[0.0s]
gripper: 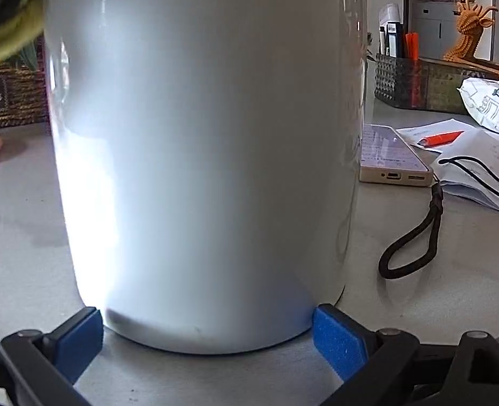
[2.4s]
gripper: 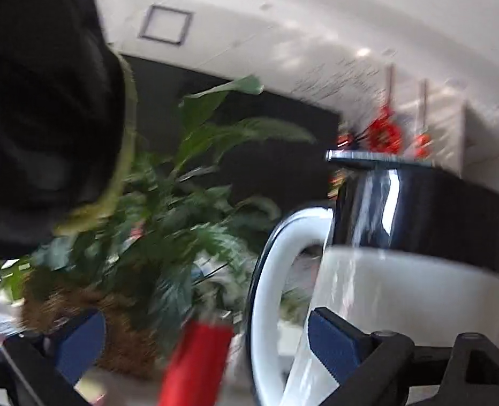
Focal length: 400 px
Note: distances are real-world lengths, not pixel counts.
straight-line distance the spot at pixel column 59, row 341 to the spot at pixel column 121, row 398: 50.5 cm
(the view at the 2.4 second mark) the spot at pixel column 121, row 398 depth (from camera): 51.1 cm
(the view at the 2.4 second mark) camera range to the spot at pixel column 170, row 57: 251.1 cm
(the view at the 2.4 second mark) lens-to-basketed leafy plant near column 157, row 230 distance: 54.0 cm
